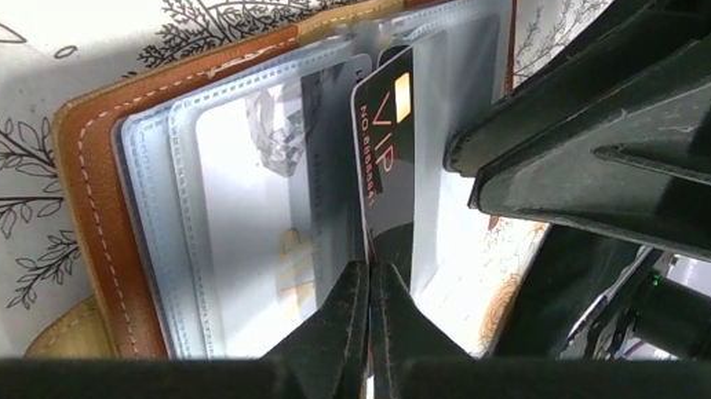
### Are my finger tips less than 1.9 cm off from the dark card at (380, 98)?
No.

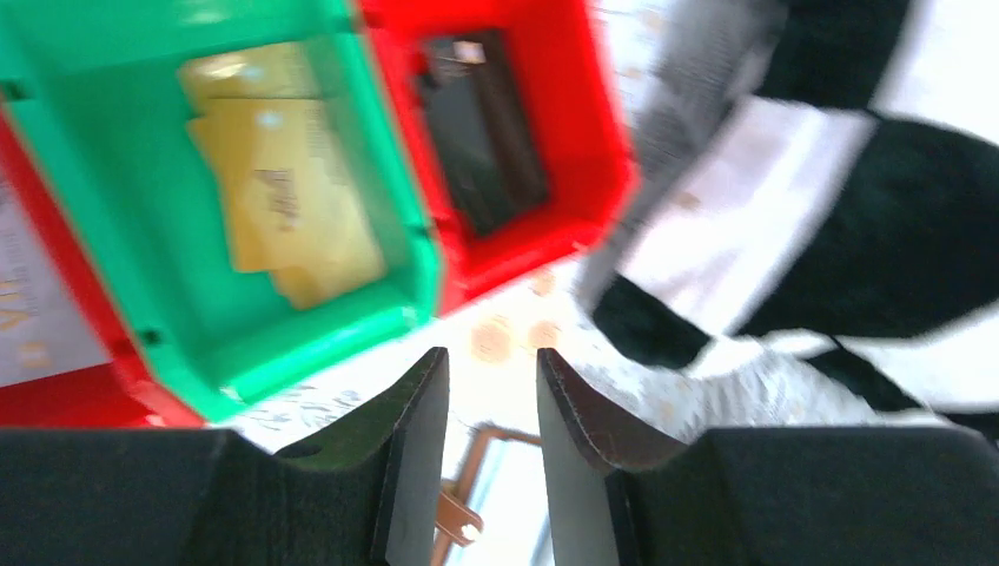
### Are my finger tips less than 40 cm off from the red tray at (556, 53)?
Yes.

